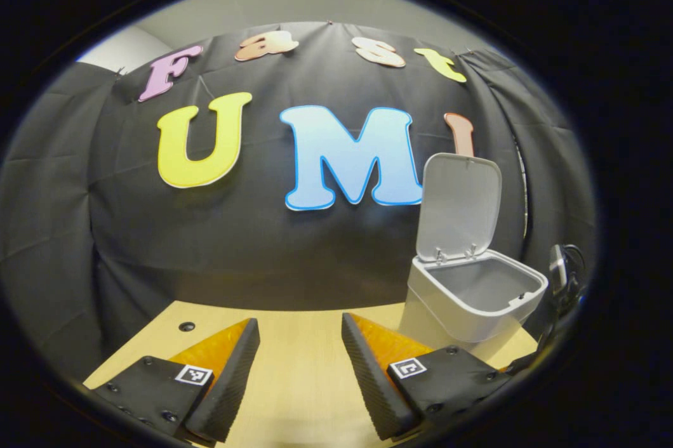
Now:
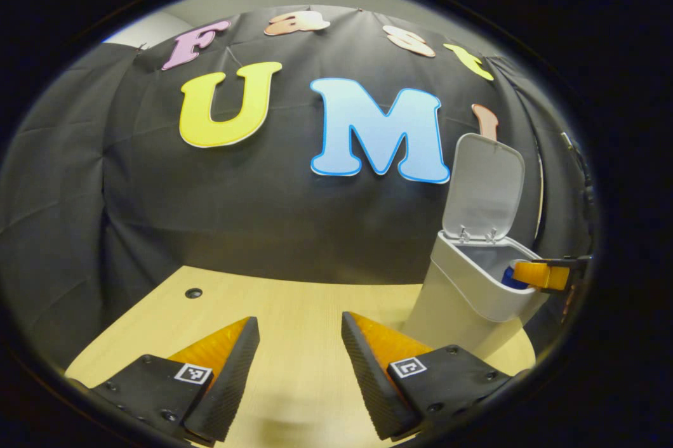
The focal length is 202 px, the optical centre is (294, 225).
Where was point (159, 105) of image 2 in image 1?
[137, 141]
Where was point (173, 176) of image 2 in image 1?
[156, 214]
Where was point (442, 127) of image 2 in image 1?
[415, 144]
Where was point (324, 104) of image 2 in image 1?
[294, 136]
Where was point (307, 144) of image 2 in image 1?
[282, 178]
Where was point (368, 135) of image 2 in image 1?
[340, 164]
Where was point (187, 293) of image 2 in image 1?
[181, 326]
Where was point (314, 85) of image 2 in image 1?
[284, 116]
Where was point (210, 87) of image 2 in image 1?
[184, 122]
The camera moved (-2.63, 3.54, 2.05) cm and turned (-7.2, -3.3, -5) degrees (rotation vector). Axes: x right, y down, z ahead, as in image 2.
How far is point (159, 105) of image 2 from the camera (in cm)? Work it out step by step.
In image 1: (137, 141)
Lens distortion: too large to triangulate
Estimated depth ≈ 52.0 cm
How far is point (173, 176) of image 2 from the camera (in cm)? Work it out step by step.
In image 1: (156, 214)
Lens distortion: too large to triangulate
Estimated depth ≈ 61.2 cm
